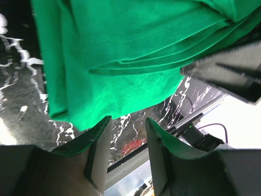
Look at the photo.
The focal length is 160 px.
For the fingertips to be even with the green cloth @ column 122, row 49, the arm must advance 0.02 m.
